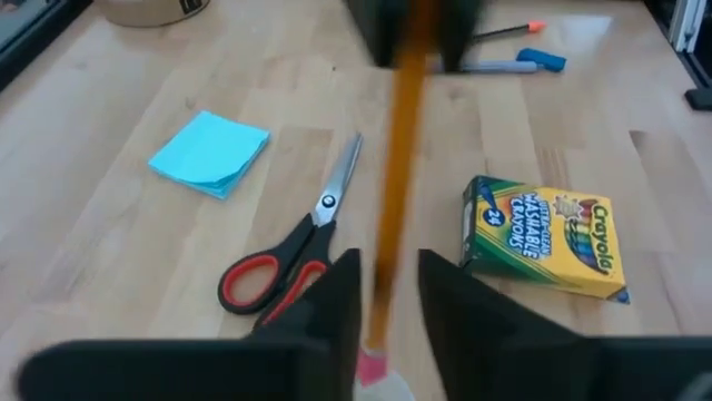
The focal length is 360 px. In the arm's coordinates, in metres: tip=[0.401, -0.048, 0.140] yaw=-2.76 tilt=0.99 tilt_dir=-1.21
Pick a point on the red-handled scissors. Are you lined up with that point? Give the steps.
Red-handled scissors: pixel (297, 261)
Spot straight below the gripper: (391, 266)
Gap right in the picture ≈ -0.052 m
Gap up in the picture ≈ 0.072 m
Picture right, in the arm's axes = (cos(yaw), sin(yaw)) = (cos(-2.76), sin(-2.76)) = (-0.928, -0.372)
Picture up, in the arm's axes = (-sin(yaw), cos(yaw)) = (0.372, -0.928)
Move = gap right * picture right + gap up * picture up = -0.052 * (-0.928, -0.372) + 0.072 * (0.372, -0.928) = (0.075, -0.047) m
Goal = tip + move = (0.401, -0.048) + (0.075, -0.047) = (0.476, -0.095) m
Length of the move = sqrt(0.075^2 + (-0.047)^2) = 0.089 m
Lined up (within 0.02 m)? 0.089 >= 0.02, so no
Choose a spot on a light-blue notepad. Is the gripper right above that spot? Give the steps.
Light-blue notepad: pixel (206, 157)
Spot straight below the gripper: (391, 266)
Gap right in the picture ≈ -0.139 m
Gap up in the picture ≈ 0.168 m
Picture right, in the arm's axes = (cos(yaw), sin(yaw)) = (cos(-2.76), sin(-2.76)) = (-0.928, -0.372)
Picture up, in the arm's axes = (-sin(yaw), cos(yaw)) = (0.372, -0.928)
Move = gap right * picture right + gap up * picture up = -0.139 * (-0.928, -0.372) + 0.168 * (0.372, -0.928) = (0.191, -0.104) m
Goal = tip + move = (0.401, -0.048) + (0.191, -0.104) = (0.592, -0.152) m
Length of the move = sqrt(0.191^2 + (-0.104)^2) = 0.217 m
Lined up (within 0.02 m)? 0.217 >= 0.02, so no
